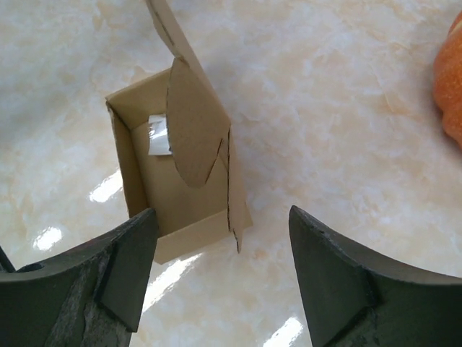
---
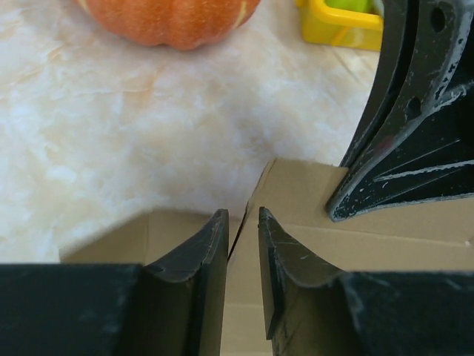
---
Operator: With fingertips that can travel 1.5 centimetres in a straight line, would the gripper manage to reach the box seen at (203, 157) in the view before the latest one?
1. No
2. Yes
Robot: 1
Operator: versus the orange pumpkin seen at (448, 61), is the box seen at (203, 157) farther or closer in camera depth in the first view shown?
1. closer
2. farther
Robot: 1
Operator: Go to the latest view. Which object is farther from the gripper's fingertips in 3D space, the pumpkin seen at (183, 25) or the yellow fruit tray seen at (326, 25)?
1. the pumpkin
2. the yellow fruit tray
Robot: 2
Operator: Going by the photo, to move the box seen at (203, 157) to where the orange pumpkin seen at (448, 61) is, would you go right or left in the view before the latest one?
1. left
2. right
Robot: 2
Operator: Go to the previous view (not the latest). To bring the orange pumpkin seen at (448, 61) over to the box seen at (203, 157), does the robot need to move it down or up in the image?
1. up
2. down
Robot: 2
